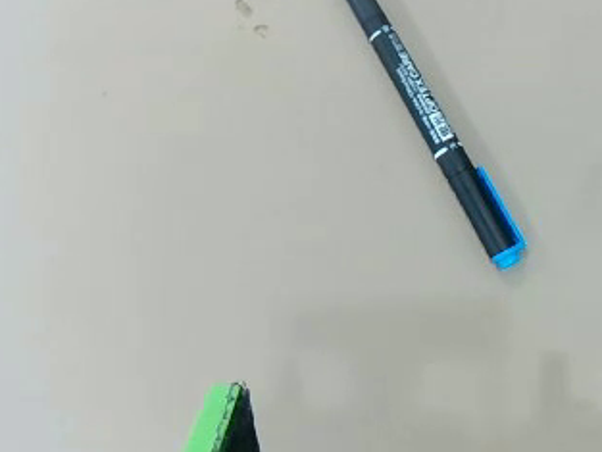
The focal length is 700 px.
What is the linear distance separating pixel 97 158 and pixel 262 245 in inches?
3.36

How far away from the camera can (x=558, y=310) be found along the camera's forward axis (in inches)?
9.05

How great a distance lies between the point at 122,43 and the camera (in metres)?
0.292

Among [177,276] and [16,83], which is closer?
[177,276]

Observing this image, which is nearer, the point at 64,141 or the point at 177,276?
the point at 177,276

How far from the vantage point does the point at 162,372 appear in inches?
10.79

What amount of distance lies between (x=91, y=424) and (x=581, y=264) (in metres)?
0.208

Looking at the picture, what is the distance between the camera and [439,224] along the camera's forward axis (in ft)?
0.804

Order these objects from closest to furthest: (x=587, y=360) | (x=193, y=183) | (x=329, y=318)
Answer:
1. (x=587, y=360)
2. (x=329, y=318)
3. (x=193, y=183)

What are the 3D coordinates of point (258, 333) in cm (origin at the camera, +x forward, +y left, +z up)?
(26.3, 1.7, -4.1)

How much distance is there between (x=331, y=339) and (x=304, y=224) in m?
0.044

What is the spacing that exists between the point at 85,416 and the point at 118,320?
4.6 centimetres

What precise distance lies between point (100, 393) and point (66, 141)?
109mm

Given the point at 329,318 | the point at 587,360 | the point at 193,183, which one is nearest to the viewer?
the point at 587,360

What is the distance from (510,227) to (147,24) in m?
0.174

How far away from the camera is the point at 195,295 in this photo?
272mm

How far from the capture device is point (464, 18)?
248 millimetres

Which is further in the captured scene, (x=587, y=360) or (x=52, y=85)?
(x=52, y=85)

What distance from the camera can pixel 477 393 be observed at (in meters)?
0.236

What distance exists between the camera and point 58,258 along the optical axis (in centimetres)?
29.3

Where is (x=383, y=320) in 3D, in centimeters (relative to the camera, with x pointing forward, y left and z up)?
(24.8, -2.9, -3.4)

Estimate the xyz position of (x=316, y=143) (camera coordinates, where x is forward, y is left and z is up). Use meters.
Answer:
(0.261, -0.005, 0.031)

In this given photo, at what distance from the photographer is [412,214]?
24.8 cm
